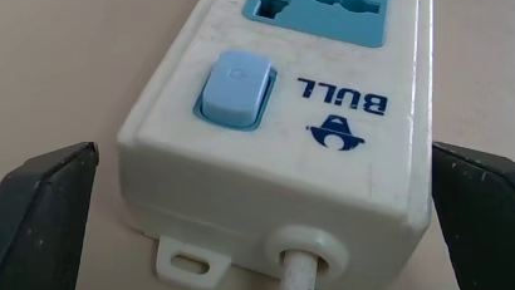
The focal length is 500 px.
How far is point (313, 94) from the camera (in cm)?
9.6
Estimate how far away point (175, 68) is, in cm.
10.0
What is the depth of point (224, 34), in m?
0.11
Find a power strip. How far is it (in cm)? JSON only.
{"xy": [276, 134], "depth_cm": 8.9}
